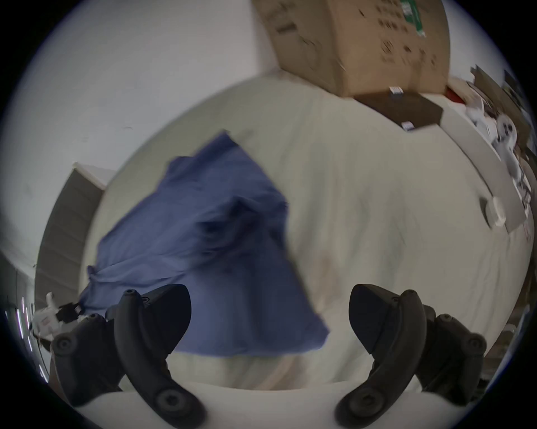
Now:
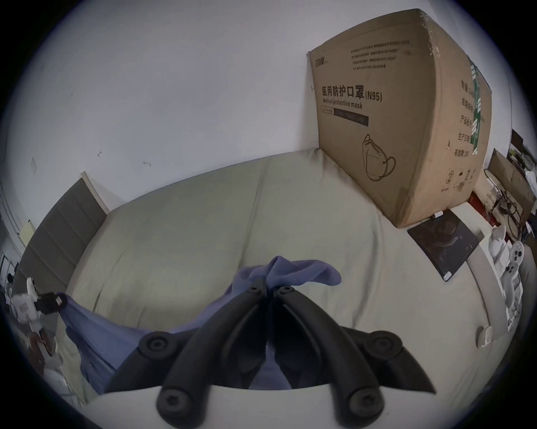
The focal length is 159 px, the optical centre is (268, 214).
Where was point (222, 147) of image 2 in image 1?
[189, 90]
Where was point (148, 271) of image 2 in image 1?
[133, 194]
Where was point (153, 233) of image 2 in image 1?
[139, 170]
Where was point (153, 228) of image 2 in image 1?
[139, 167]
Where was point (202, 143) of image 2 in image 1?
[171, 92]
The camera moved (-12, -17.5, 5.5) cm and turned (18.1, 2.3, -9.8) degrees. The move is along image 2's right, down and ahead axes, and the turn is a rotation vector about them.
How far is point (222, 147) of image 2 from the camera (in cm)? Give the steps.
Same point in image 1: (189, 90)
Lens distortion: too large to triangulate
Estimated depth ≈ 71.5 cm
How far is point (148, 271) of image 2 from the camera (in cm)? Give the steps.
Same point in image 1: (133, 194)
Lens distortion: too large to triangulate
Estimated depth ≈ 33.5 cm
